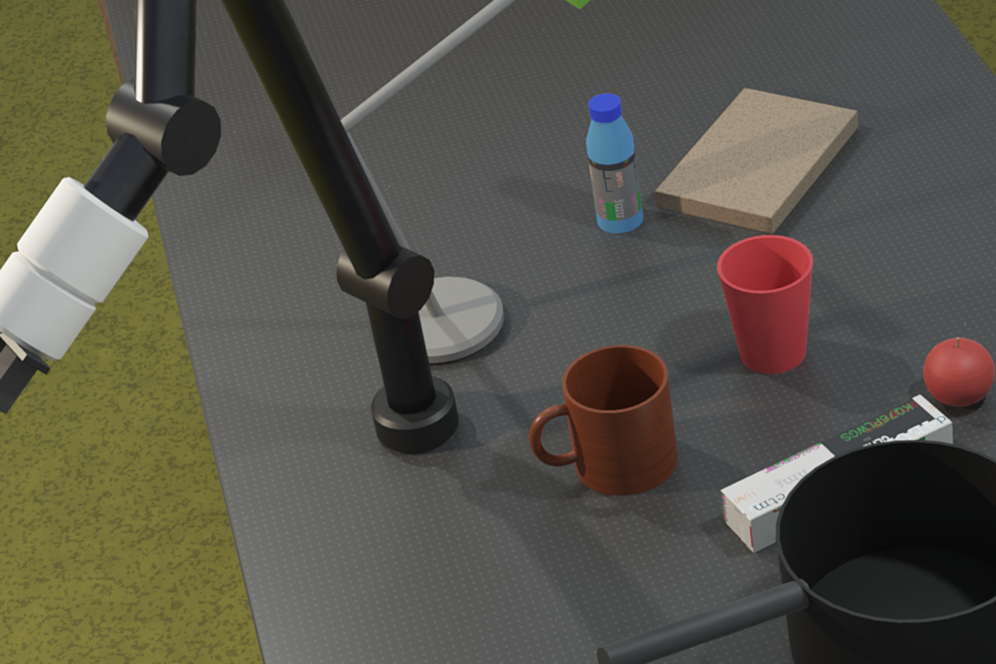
Camera distance of the bottle at (613, 166)?
2.3 m
nearer the camera? the mug at (618, 436) or the surface at (214, 158)
The mug at (618, 436)
how far is the box at (757, 160) from the mug at (618, 436) in real life
0.5 m
Tell me the distance from the camera to the cup at (768, 300).
2.1 m
